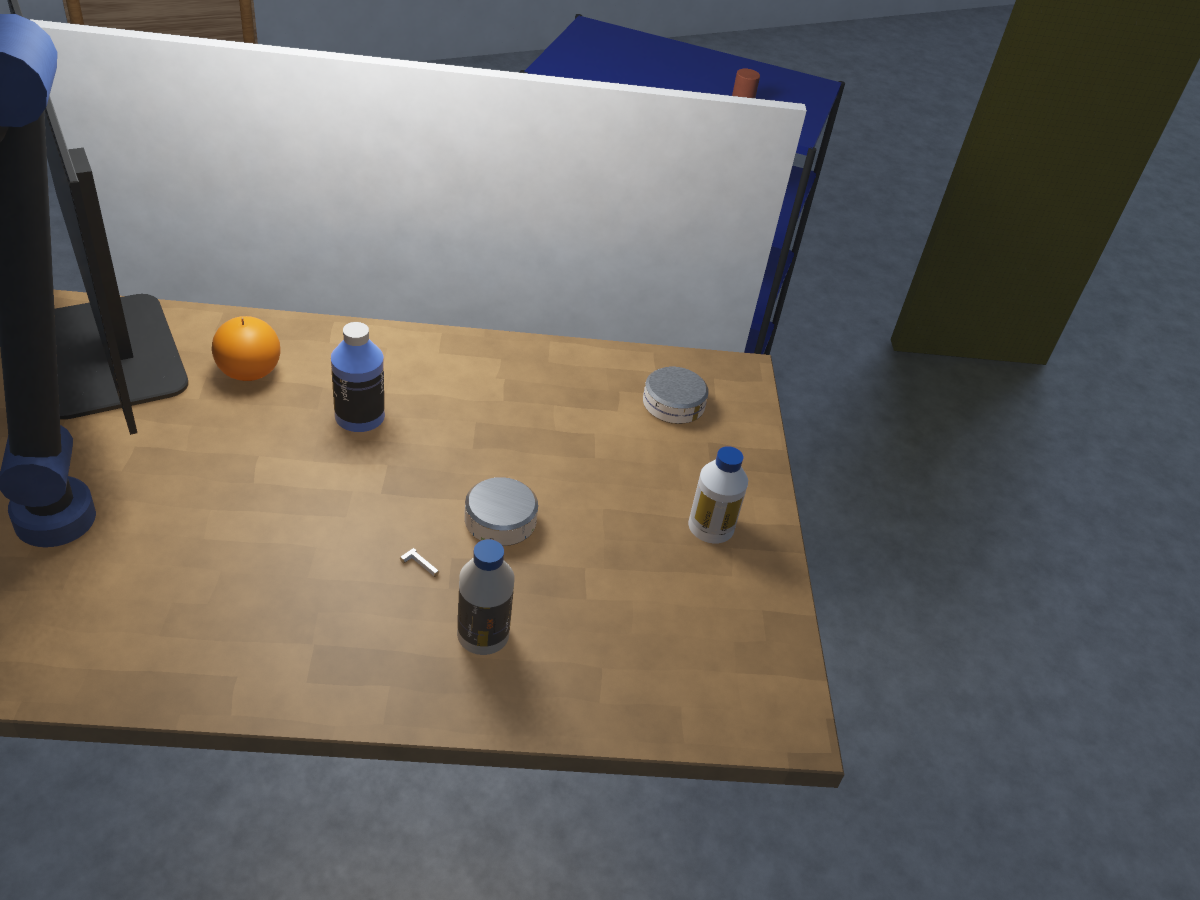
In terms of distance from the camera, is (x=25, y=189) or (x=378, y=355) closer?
(x=25, y=189)

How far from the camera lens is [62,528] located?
3.931 feet

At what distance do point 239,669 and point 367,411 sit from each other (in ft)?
1.234

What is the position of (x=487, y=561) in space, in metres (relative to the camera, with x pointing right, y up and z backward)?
(-0.111, -0.110, -1.093)

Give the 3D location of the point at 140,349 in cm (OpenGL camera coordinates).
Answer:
(-59.9, 13.1, -144.9)

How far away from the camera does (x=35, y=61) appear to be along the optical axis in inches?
34.45

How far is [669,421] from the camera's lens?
4.824 feet

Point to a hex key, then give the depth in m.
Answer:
[419,561], 1.250 m

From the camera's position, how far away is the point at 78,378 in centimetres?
139.6

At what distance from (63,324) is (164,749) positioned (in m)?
0.959

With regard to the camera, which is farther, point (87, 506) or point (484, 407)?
point (484, 407)

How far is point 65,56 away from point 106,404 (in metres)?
0.514

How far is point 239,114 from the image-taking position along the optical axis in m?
1.570

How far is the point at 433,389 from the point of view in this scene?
4.830 ft

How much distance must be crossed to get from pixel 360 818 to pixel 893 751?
1.061 meters

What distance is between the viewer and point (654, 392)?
1.465m

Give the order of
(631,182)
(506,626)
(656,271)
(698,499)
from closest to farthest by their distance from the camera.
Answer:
(506,626)
(698,499)
(631,182)
(656,271)

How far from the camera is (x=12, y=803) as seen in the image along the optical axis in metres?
1.975
